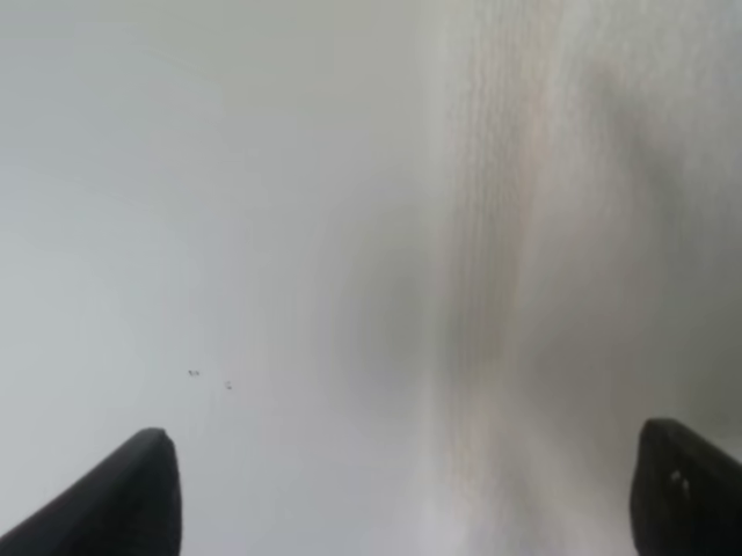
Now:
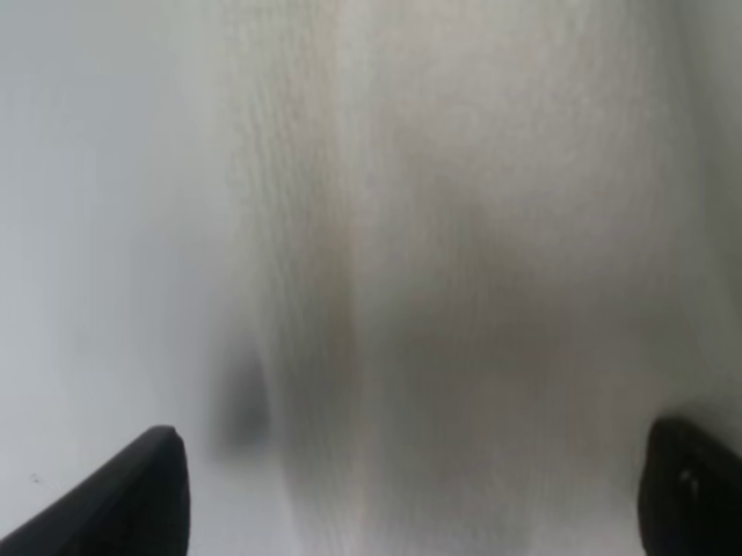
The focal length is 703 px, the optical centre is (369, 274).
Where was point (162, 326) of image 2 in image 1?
[353, 277]
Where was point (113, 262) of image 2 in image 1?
[327, 223]
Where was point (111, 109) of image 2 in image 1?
[349, 112]
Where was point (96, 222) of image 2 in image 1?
[321, 192]
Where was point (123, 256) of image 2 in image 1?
[335, 220]
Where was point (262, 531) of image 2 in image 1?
[398, 455]
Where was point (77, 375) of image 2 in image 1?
[284, 305]
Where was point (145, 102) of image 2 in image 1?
[373, 110]
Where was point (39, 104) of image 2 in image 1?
[299, 102]
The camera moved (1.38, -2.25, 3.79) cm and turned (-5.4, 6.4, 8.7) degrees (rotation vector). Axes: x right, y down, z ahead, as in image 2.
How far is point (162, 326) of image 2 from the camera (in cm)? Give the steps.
In image 1: (353, 277)
Lens distortion: small
With the camera's turn undone = (353, 277) rotated by (5.4, -6.4, -8.7) degrees = (270, 219)
Disparity in x = 270 − 162 = 108 px
Pixels from centre = 270 − 369 = -99 px
Depth = (focal length × move right − pixels from centre × move ahead) ÷ disparity = (703 × 1.38 − (-99) × 3.79) ÷ 108 = (970.14 − (-375.21)) ÷ 108 = 1345.35 ÷ 108 = 12.5 cm
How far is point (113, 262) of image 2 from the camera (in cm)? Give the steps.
In image 1: (327, 223)
Lens distortion: small
With the camera's turn undone = (327, 223) rotated by (5.4, -6.4, -8.7) degrees = (234, 168)
Disparity in x = 234 − 113 = 121 px
Pixels from centre = 234 − 369 = -135 px
Depth = (focal length × move right − pixels from centre × move ahead) ÷ disparity = (703 × 1.38 − (-135) × 3.79) ÷ 121 = (970.14 − (-511.65)) ÷ 121 = 1481.79 ÷ 121 = 12.2 cm
